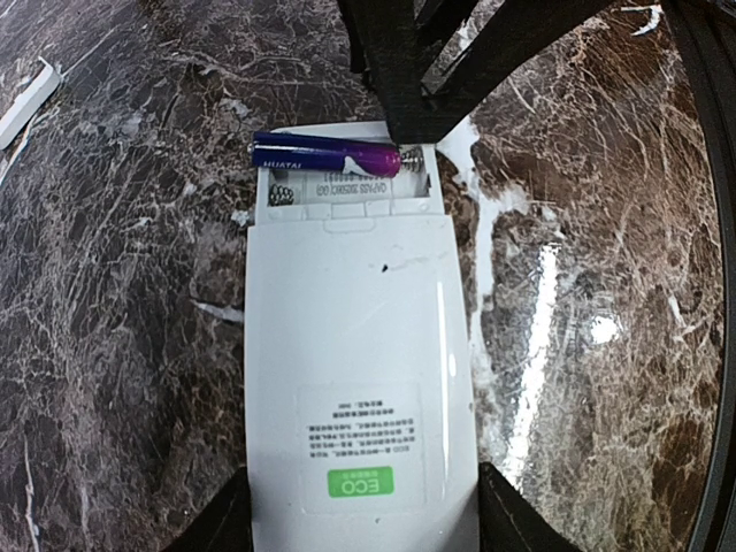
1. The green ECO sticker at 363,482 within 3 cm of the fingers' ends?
Yes
